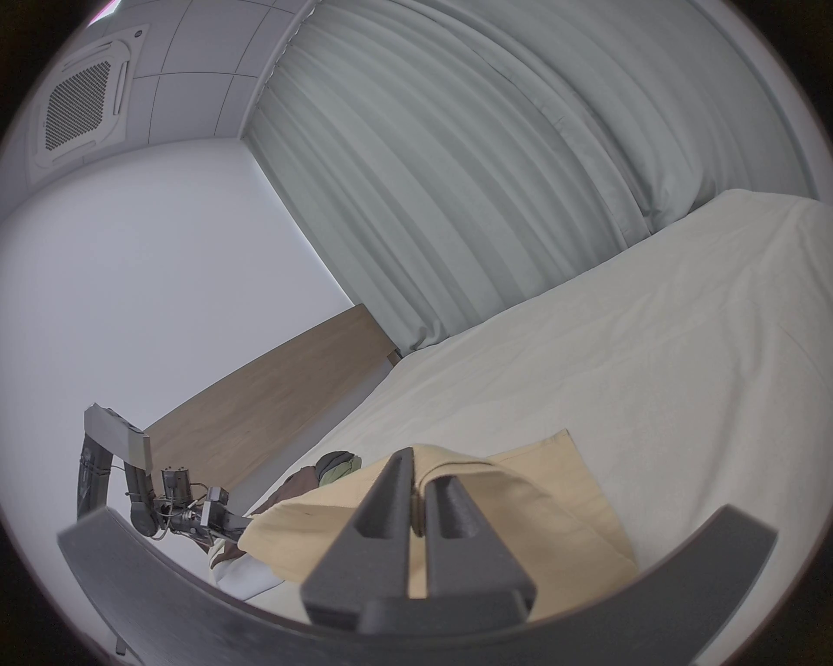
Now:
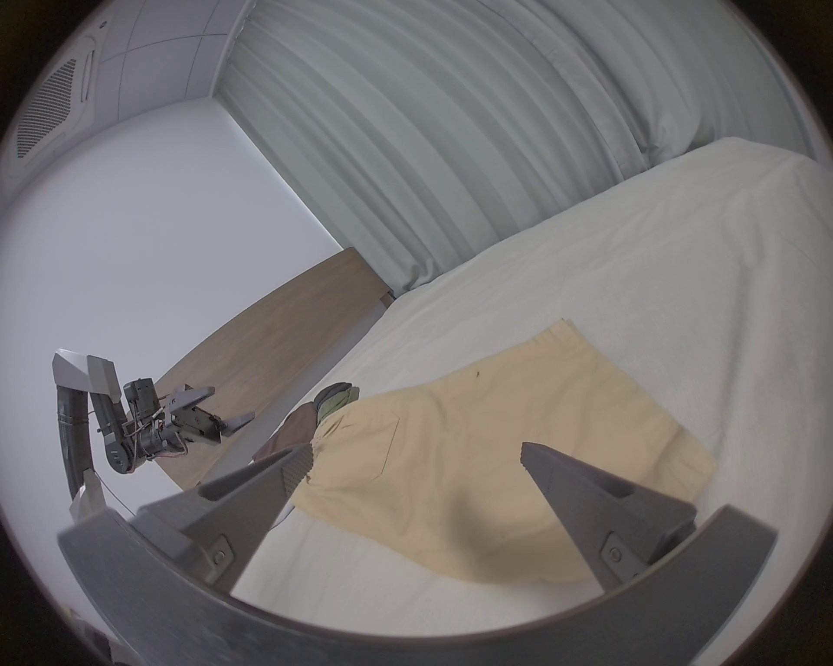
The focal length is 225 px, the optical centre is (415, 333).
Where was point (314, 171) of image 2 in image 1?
[330, 229]
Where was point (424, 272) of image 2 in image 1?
[431, 333]
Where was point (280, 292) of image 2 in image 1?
[290, 345]
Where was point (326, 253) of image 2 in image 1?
[337, 309]
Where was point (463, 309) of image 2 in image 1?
[467, 389]
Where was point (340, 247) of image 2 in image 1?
[351, 303]
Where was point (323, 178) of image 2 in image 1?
[339, 236]
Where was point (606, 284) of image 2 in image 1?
[604, 388]
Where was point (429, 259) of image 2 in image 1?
[436, 321]
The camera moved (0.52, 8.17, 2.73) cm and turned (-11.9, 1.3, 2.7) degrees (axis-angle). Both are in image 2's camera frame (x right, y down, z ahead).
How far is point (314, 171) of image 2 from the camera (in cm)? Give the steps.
Same point in image 1: (330, 229)
Lens distortion: too large to triangulate
Depth by eye: about 110.9 cm
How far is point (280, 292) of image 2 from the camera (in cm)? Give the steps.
Same point in image 1: (290, 345)
Lens distortion: too large to triangulate
Depth by eye: about 103.0 cm
